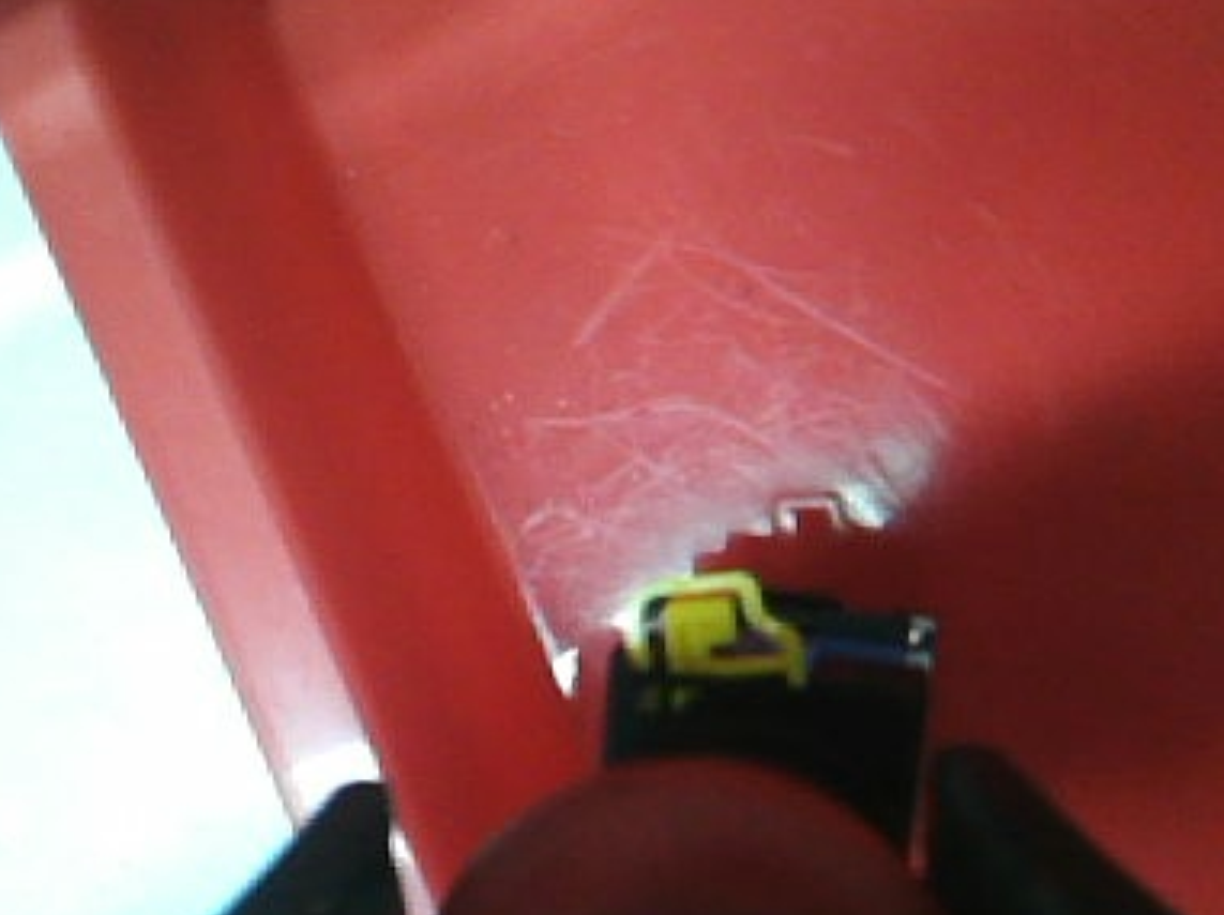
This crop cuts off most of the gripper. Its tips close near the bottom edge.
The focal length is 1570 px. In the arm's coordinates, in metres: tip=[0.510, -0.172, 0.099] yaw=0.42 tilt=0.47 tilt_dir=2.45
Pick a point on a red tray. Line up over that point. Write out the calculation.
Red tray: pixel (1097, 168)
Going straight down, the gripper lands at: (678, 890)
Gap right in the image ≈ 0.036 m
Gap up in the image ≈ 0.066 m
Image right, in the arm's axes = (cos(yaw), sin(yaw)) = (cos(0.42), sin(0.42)) = (0.913, 0.408)
Image up, in the arm's axes = (-sin(yaw), cos(yaw)) = (-0.408, 0.913)
Move = gap right × image right + gap up × image up = 0.036 × (0.913, 0.408) + 0.066 × (-0.408, 0.913) = (0.006, 0.075) m
Target = tip + move = (0.510, -0.172) + (0.006, 0.075) = (0.516, -0.097) m
Distance to move = √(0.006² + 0.075²) = 0.075 m
Lined up before the move (within 0.02 m)? 0.075 ≥ 0.02, so no
